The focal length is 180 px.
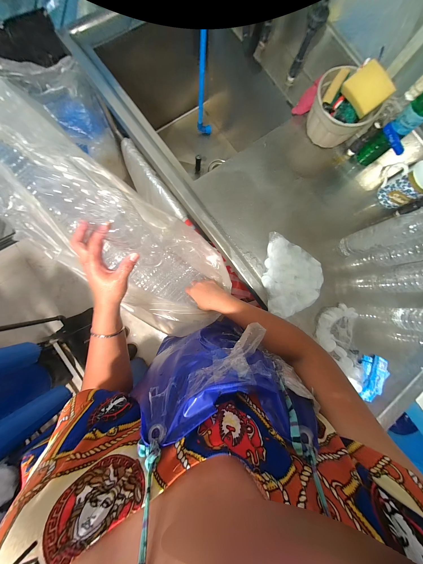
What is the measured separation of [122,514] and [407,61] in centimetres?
104.5

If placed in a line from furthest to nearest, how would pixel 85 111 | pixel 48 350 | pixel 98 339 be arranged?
pixel 48 350 > pixel 85 111 > pixel 98 339

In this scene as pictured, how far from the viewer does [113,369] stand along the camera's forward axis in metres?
0.343

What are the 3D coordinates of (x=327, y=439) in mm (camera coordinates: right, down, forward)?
(127, 173, 196)

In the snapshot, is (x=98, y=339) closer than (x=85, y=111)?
Yes

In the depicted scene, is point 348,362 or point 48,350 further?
point 48,350

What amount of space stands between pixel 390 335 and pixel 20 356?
1.437 m

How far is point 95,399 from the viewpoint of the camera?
253 millimetres

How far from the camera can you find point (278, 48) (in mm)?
654

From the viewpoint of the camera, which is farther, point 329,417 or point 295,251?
point 295,251

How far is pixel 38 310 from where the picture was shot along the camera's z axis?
1304mm

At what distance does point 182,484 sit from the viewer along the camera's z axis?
15.3 centimetres

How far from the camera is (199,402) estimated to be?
20.1 cm

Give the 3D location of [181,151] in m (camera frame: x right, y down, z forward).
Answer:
(-0.169, -0.729, 1.001)

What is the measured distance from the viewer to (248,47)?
0.696m

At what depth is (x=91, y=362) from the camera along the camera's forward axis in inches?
13.23

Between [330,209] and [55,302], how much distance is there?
1.802 m

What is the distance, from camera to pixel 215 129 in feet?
3.067

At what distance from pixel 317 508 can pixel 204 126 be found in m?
1.259

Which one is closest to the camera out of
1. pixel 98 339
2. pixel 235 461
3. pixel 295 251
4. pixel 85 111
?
pixel 235 461

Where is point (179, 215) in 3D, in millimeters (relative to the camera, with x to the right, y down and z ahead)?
(-150, -310, 835)

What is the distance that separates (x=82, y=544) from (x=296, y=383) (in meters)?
0.250

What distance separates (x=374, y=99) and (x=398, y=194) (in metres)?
0.260
